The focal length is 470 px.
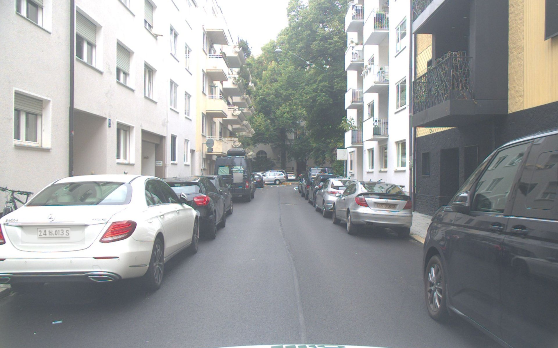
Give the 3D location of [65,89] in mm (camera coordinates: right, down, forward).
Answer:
(-5923, -2116, 12736)

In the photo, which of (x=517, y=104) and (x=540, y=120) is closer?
(x=540, y=120)

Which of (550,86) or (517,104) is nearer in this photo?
(550,86)

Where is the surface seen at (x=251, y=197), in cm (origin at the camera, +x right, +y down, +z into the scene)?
(-178, 141, 2586)

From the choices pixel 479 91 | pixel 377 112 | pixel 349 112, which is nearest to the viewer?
pixel 479 91

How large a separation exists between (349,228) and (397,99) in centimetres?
1165

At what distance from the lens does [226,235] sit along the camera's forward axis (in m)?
11.7

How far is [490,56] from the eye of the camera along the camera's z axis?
11870mm

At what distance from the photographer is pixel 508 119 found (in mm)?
11879

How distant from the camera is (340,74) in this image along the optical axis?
41.7 meters

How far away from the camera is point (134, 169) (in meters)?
18.6

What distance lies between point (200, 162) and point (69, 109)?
18.6 metres

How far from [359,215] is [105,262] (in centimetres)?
822

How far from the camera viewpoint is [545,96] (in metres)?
10.4

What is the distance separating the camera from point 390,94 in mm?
24064

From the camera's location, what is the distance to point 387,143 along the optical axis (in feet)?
81.1

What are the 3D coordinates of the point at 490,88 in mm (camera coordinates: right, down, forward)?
(5232, -2012, 11887)

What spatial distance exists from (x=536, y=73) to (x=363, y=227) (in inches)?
217

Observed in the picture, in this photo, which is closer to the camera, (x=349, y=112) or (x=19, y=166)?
(x=19, y=166)

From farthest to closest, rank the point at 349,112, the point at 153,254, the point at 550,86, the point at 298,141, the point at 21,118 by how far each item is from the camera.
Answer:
the point at 298,141, the point at 349,112, the point at 21,118, the point at 550,86, the point at 153,254

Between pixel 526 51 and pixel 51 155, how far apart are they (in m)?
12.0

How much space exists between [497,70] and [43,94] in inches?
448

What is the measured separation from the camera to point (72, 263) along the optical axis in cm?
507
